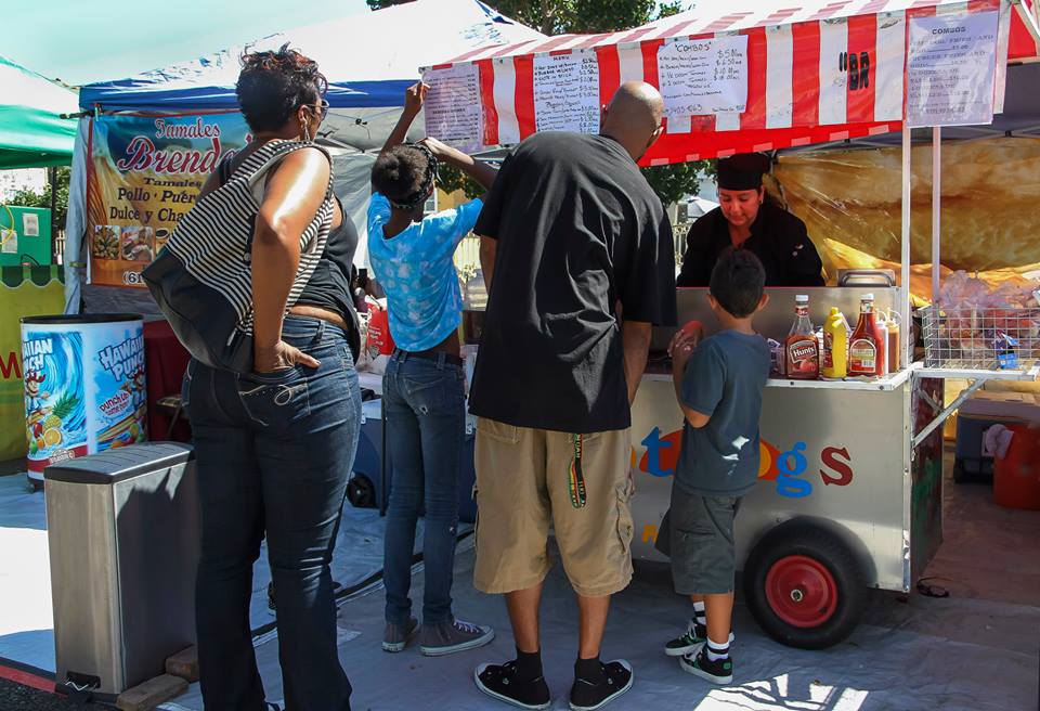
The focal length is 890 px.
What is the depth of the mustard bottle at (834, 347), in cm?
306.6
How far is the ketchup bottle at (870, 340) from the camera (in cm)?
306.2
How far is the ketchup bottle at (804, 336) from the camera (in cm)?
309.8
